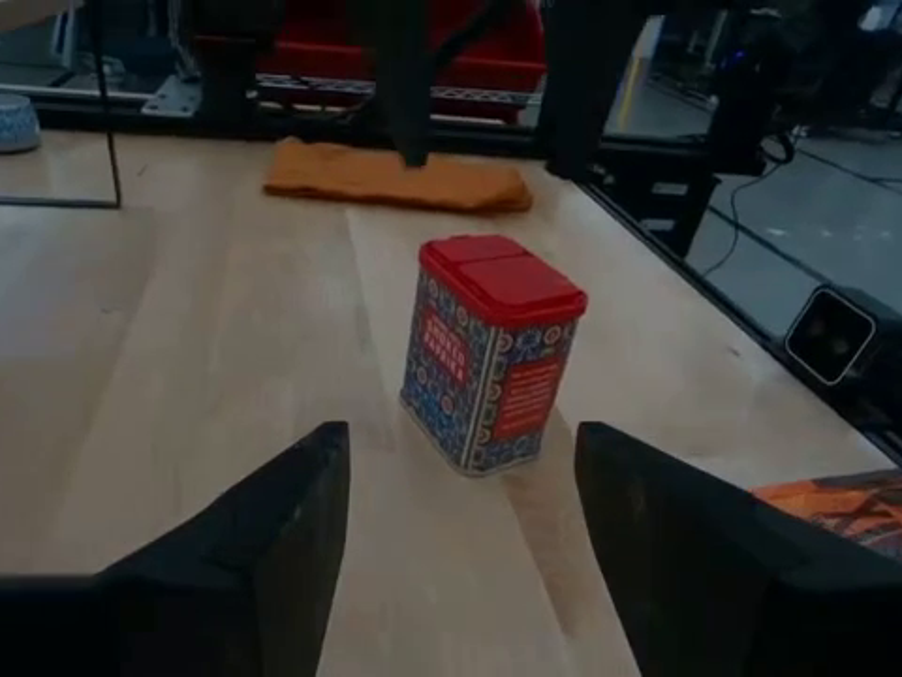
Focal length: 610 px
How far to go forward till I'm level with the box at (500, 307)?
(1) 30.0 cm
(2) 11.3 cm
(3) 18.4 cm
(2)

Lateral offset, tool tip to the box at (500, 307)?
(1) left: 2.2 cm
(2) right: 2.2 cm
(2)

